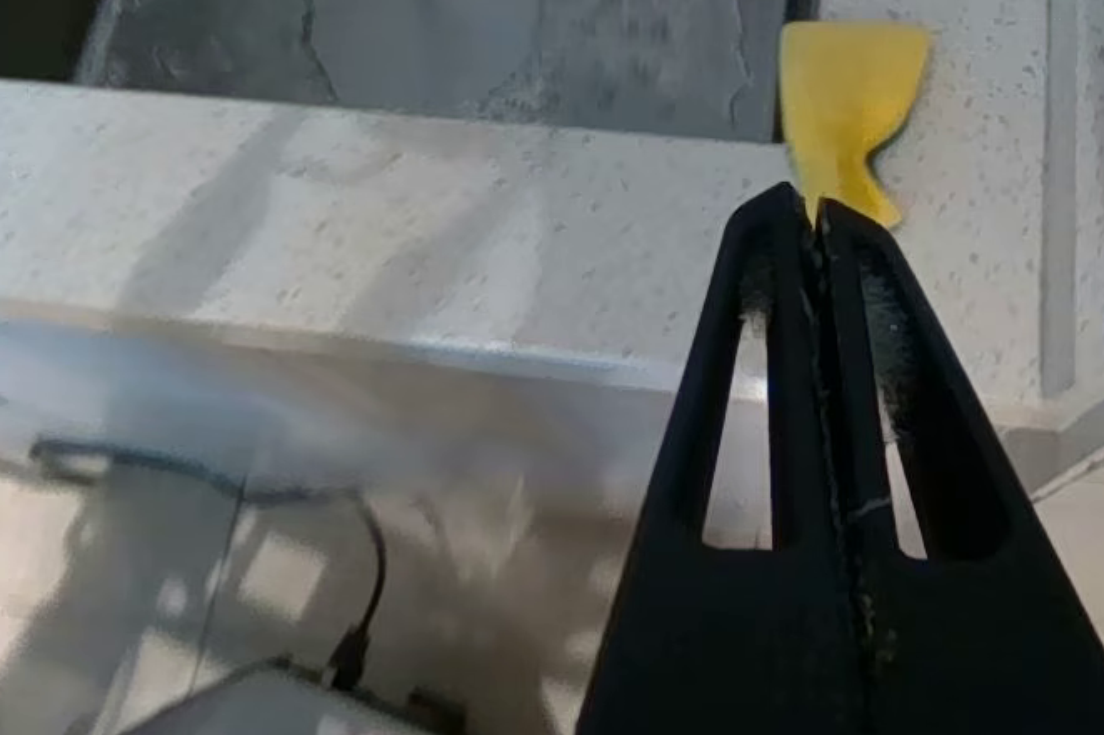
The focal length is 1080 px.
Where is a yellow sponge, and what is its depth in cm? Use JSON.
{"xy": [854, 60], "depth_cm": 46.5}
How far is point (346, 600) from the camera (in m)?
1.20
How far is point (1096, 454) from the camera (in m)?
0.39
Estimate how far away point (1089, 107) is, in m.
0.45
